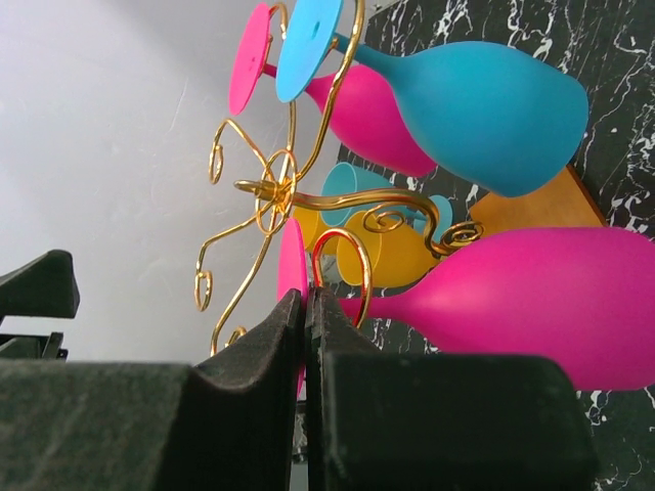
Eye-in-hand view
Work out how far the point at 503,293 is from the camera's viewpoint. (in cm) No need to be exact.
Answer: 14 centimeters
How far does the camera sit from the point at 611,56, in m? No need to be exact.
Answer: 0.40 meters
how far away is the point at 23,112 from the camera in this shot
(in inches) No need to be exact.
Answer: 24 inches
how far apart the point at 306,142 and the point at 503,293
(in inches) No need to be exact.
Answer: 30 inches
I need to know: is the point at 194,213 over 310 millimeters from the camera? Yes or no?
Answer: yes
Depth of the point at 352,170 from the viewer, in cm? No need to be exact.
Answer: 50 centimeters
